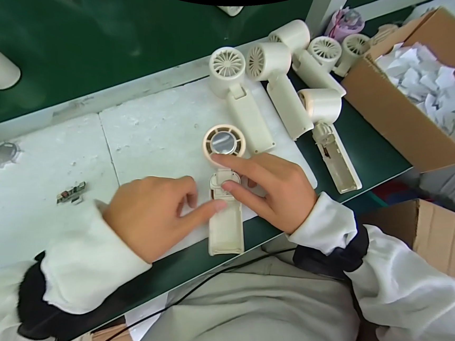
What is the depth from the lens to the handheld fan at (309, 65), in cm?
34.0
